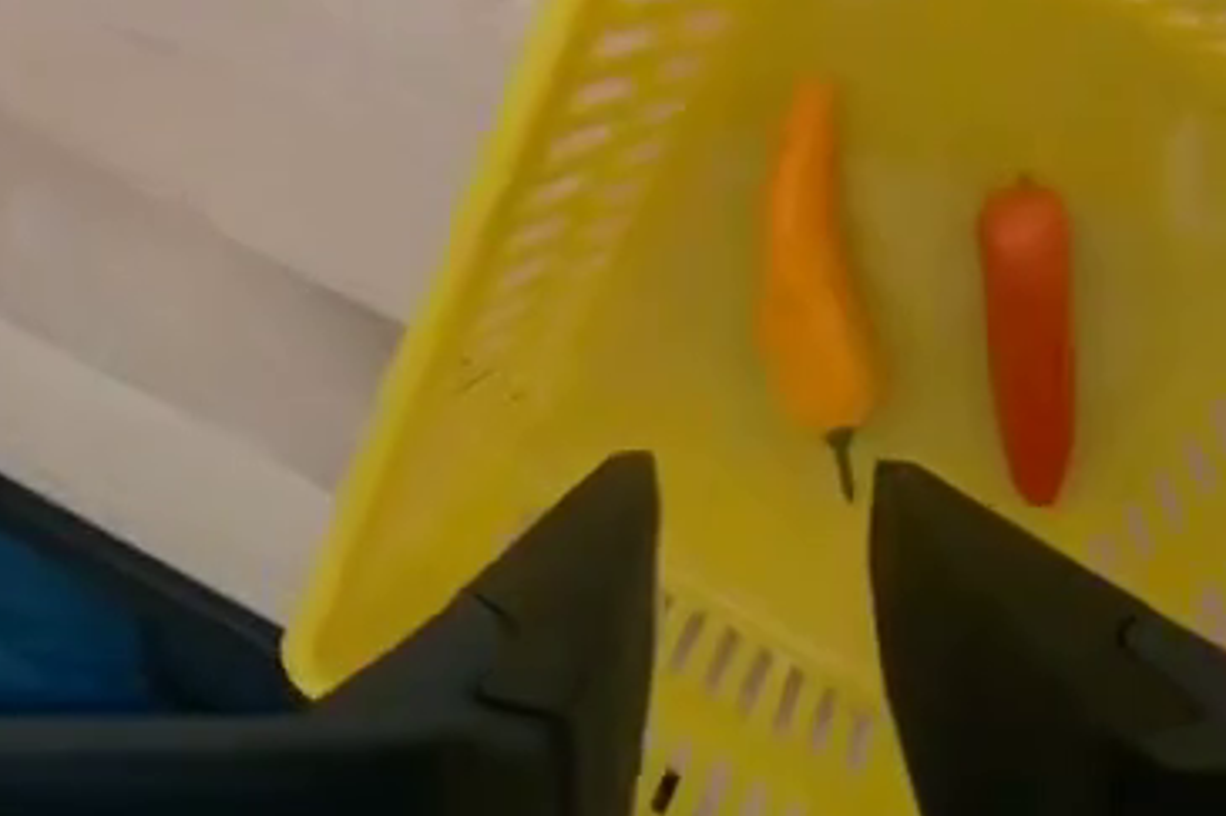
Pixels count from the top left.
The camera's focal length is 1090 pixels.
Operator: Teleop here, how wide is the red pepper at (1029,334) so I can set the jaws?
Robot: 12 mm
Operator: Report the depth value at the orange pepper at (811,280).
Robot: 166 mm
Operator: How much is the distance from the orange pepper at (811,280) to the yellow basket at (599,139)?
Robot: 43 mm
